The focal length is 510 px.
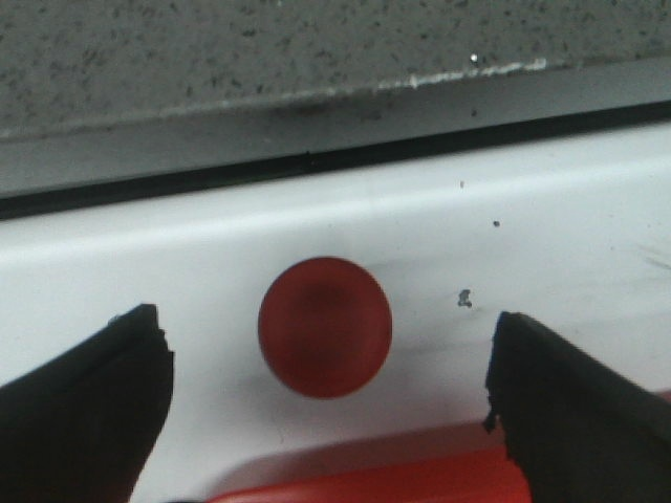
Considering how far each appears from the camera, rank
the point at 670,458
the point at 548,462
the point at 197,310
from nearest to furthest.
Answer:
the point at 670,458 → the point at 548,462 → the point at 197,310

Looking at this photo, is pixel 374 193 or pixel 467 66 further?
pixel 374 193

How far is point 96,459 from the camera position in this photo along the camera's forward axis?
8.0cm

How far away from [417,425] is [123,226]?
15.1 centimetres

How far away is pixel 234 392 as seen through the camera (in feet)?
0.685

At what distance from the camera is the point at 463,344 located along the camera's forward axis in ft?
0.704

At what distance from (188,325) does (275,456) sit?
0.209ft

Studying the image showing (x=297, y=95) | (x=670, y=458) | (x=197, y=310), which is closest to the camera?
(x=670, y=458)

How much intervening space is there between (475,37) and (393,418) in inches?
5.63

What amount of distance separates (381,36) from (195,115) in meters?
0.055

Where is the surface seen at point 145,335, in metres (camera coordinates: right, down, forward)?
(-0.034, 0.019, 0.093)

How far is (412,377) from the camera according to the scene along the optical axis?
0.688ft

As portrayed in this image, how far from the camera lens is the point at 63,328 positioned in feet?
0.719

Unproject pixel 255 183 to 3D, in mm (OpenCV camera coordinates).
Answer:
(-37, -20, 236)

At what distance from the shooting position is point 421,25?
0.144m

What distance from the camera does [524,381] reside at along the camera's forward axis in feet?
0.314

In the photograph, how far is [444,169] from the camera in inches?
9.22

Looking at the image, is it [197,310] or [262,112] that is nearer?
[262,112]

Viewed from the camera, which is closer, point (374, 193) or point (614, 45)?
point (614, 45)

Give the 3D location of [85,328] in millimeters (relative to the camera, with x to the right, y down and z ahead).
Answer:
(-106, 42, 219)

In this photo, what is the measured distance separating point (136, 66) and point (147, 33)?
0.034 ft

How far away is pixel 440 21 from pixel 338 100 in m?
0.036

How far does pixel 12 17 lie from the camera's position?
0.471 ft
